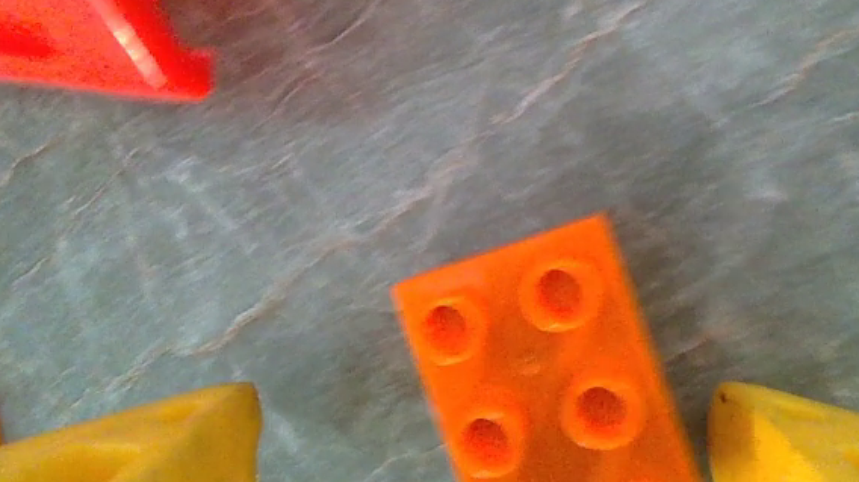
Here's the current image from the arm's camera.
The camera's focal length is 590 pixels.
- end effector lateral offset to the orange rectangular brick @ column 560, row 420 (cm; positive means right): 1
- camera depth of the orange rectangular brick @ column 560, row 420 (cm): 8
